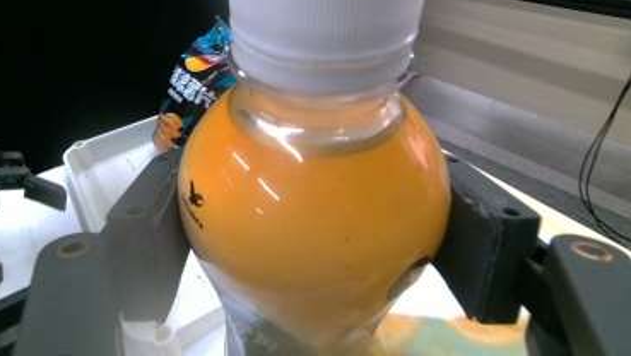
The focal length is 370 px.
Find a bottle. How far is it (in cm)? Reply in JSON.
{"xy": [313, 175], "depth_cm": 6.6}
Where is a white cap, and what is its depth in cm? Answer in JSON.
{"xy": [327, 0], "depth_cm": 5.2}
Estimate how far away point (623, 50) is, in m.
1.062
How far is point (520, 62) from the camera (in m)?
1.285
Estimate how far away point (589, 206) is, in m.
1.248
